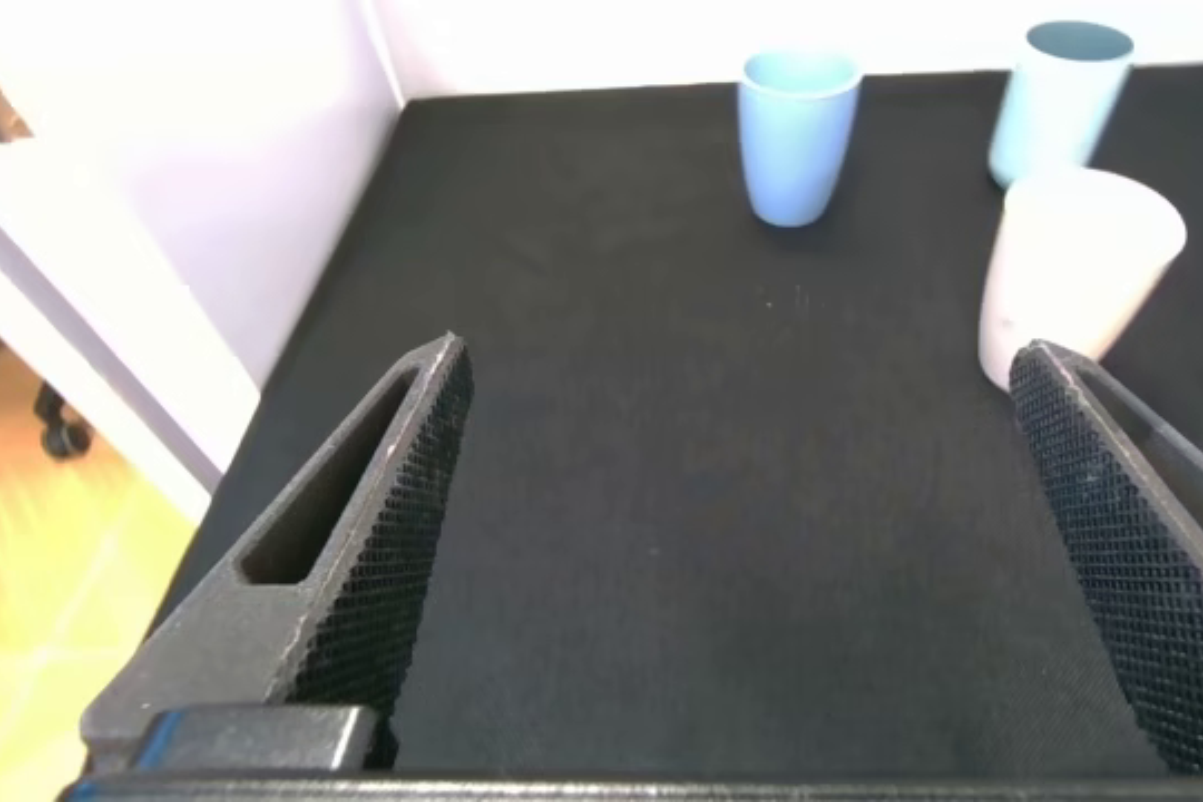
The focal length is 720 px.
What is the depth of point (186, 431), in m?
0.446
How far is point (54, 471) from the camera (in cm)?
141.2
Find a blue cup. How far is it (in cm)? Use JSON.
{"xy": [789, 101], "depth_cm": 43.0}
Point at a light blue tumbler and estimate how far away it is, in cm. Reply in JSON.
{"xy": [1072, 70], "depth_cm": 43.7}
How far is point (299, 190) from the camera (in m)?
0.505
